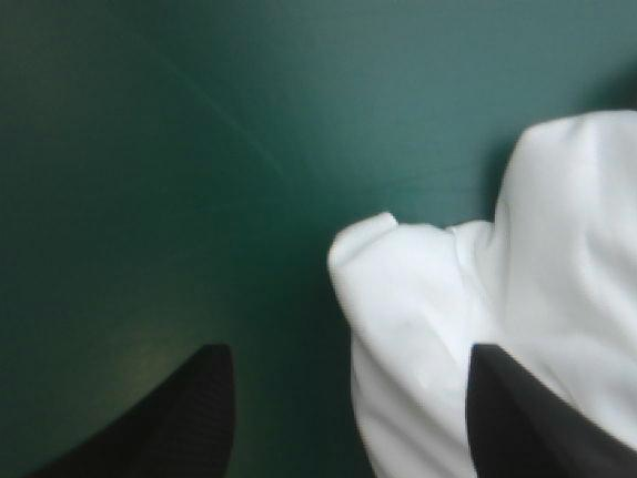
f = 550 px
Only counting the approach direction, the T-shirt located at (x=598, y=255) is forward of the fingertip plane by 5 cm.
Aligning the fingers with the T-shirt located at (x=598, y=255), as seen in the wrist camera, takes a vertical move of 1 cm up.
In this image, the T-shirt located at (x=598, y=255) sits on the gripper's right.
